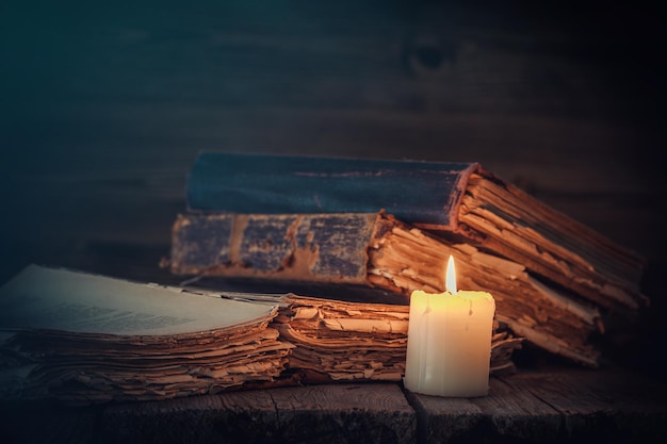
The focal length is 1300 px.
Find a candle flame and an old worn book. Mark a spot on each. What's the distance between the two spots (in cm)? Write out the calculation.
Candle flame: pixel (451, 277), depth ~ 87.1 cm
Old worn book: pixel (426, 210), depth ~ 91.7 cm
Offset across the image ~ 4.7 cm
Depth offset = 91.7 - 87.1 = 4.6 cm
Total distance = sqrt(offset across the image**2 + depth offset**2) = sqrt(4.7**2 + 4.6**2) = 6.6 cm
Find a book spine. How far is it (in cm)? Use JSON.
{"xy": [329, 186], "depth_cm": 97.9}
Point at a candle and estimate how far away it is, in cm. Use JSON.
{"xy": [450, 341], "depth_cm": 85.1}
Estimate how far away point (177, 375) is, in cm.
81.7
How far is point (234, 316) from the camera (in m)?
0.832
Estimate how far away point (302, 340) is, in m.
0.851
